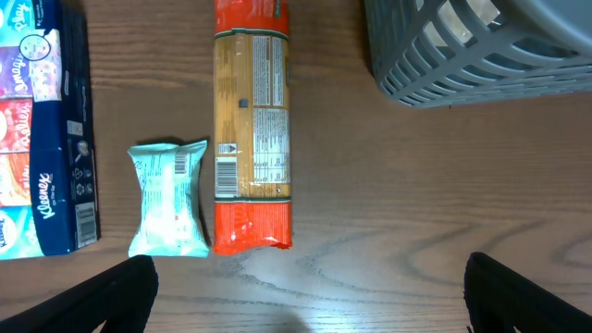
Reading this photo left to right like a line of text, which comes first, the long orange-red packet at pixel (252, 89) or the blue Kleenex tissue pack?
A: the long orange-red packet
B: the blue Kleenex tissue pack
B: the blue Kleenex tissue pack

After applying np.flipud to the image, which would appear higher, the long orange-red packet at pixel (252, 89) or the blue Kleenex tissue pack?
A: the long orange-red packet
B: the blue Kleenex tissue pack
B: the blue Kleenex tissue pack

Would telling the robot to swing its gripper rightward in the camera frame send it away from it or toward it, with respect to the long orange-red packet at pixel (252, 89)?
A: away from it
B: toward it
A: away from it

In a horizontally mirrored copy of this shot, the teal packet at pixel (169, 235) sits on which side of the blue Kleenex tissue pack, left or right?
A: right
B: left
B: left

